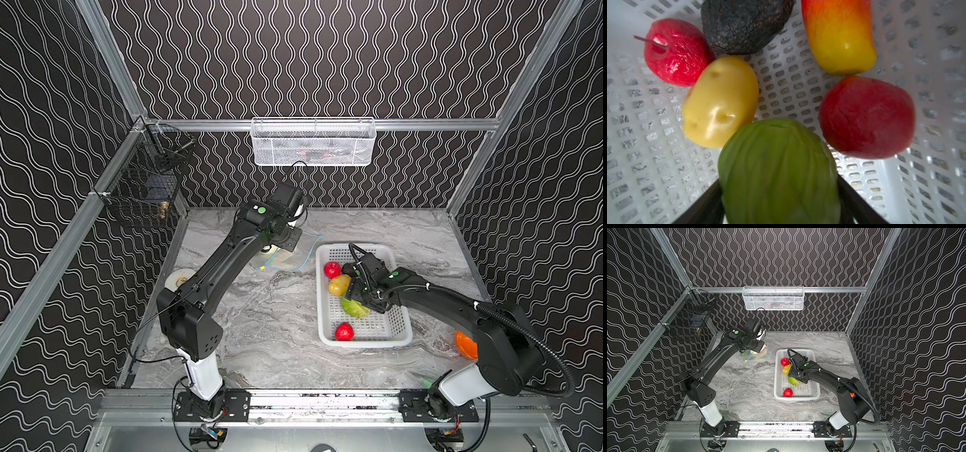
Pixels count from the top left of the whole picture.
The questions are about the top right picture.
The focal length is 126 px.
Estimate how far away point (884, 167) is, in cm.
12.7
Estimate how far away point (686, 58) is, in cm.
11.4
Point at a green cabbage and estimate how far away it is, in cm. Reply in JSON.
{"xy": [777, 155], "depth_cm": 6.6}
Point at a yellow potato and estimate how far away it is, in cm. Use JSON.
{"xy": [719, 100], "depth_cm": 10.6}
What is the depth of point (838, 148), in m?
0.088
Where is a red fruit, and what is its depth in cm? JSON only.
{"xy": [867, 116], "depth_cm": 7.2}
